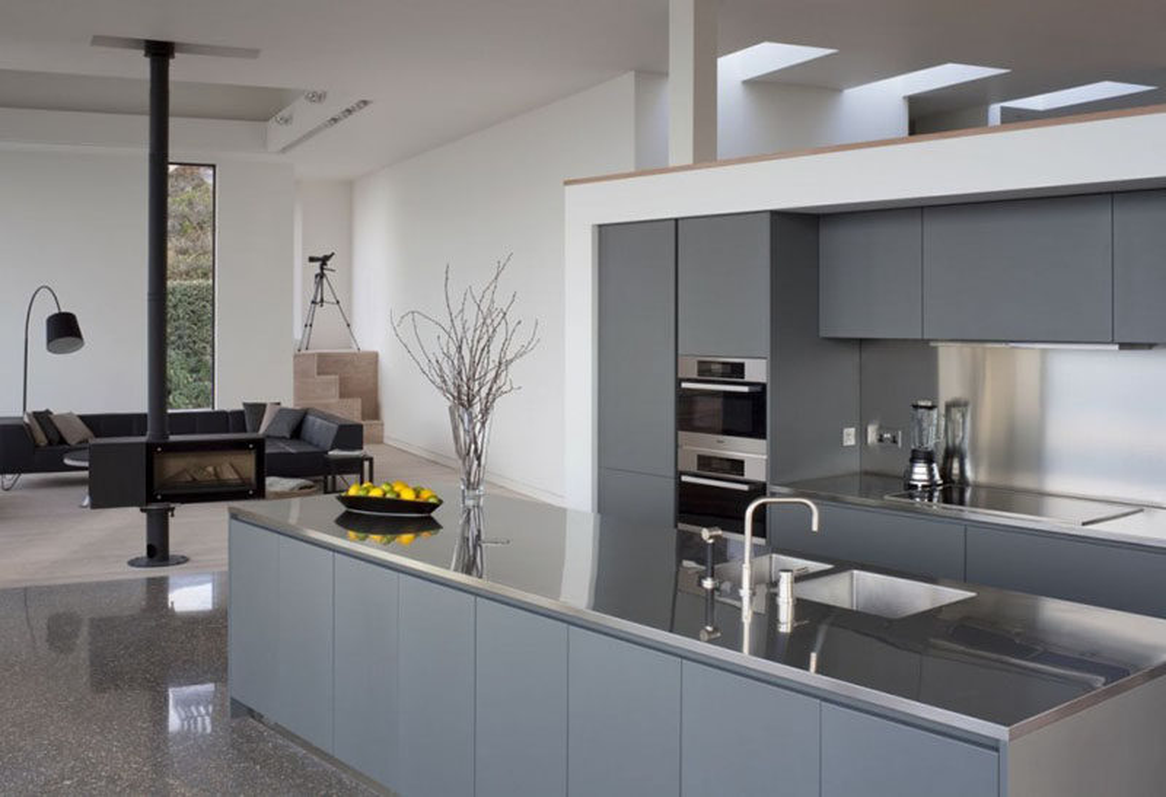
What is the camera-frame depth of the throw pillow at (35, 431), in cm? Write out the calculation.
Edge pixels: (29, 411), (44, 447)
Physical span parallel to the image plane ≈ 34.1 cm
Apparent span = √((44 - 29)² + (447 - 411)²) = 39 px
Focal length ≈ 1200 px
Depth = focal length × physical span / apparent span = 1200 × 34.1 / 39 = 1049.2 cm
